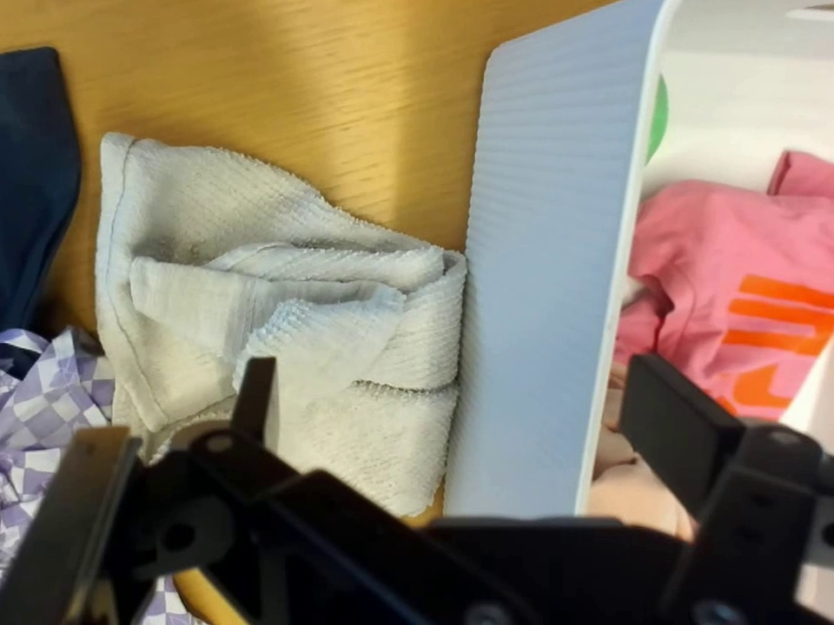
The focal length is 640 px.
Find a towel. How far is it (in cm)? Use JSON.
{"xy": [246, 274], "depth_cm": 31.9}
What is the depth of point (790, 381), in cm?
40.0
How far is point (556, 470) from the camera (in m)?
0.252
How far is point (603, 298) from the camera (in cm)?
21.6
